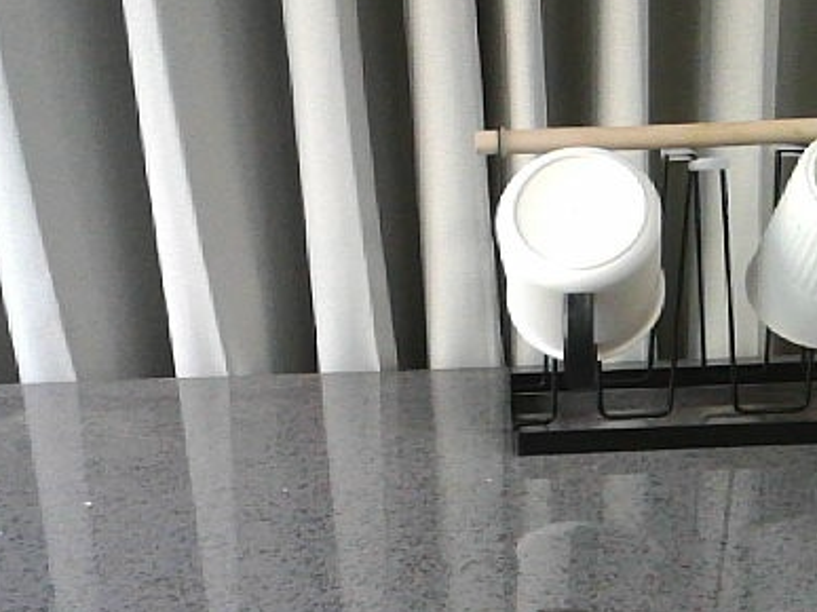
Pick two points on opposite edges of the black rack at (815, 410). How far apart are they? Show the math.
Actual span: about 16.4 cm
Edge pixels: (693, 154), (704, 447)
Span in the image = sqrt((704 - 693)^2 + (447 - 154)^2) = 293 px
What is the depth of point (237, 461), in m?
0.602
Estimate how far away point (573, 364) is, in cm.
58.4
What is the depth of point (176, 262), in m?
0.741
